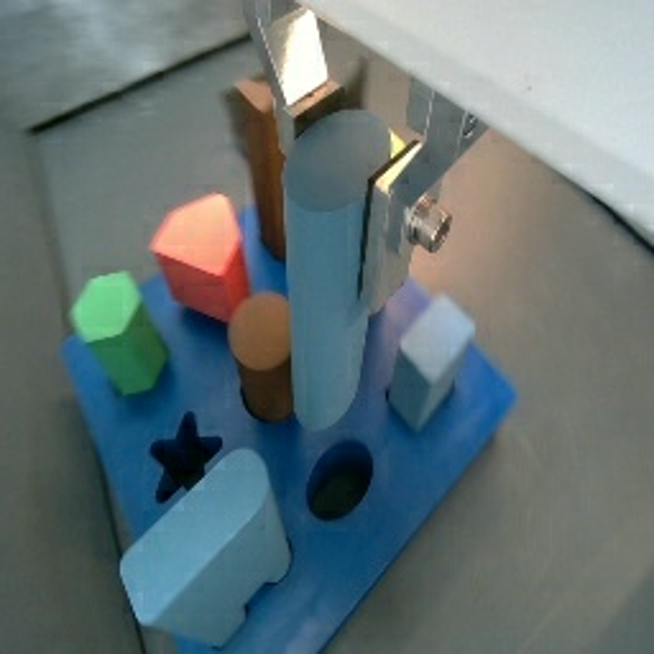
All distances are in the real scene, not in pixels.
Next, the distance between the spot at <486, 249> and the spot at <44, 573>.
392 mm

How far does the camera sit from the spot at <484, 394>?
265 mm

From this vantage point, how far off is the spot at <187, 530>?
134 mm

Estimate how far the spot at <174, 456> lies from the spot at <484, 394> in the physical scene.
203 mm

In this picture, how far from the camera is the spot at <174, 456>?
251 mm

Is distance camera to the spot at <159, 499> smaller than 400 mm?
yes

